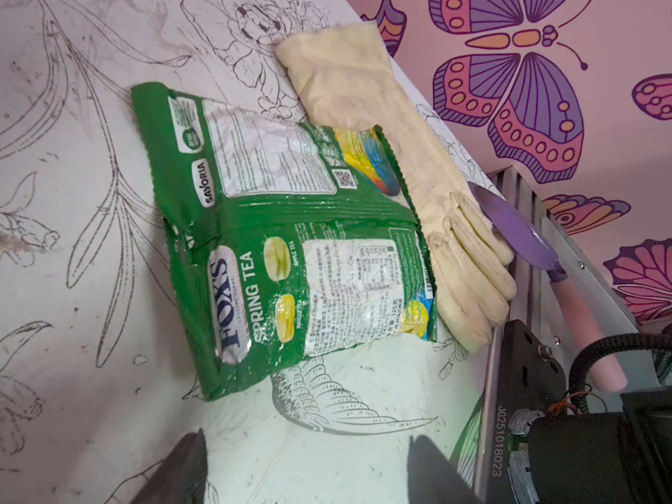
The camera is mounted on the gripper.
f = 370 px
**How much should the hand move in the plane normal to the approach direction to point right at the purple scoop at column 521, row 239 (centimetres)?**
18.7 centimetres right / 5.6 centimetres down

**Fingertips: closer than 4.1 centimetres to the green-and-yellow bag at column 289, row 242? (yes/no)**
no

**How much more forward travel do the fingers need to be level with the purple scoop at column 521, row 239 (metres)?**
0.231 metres

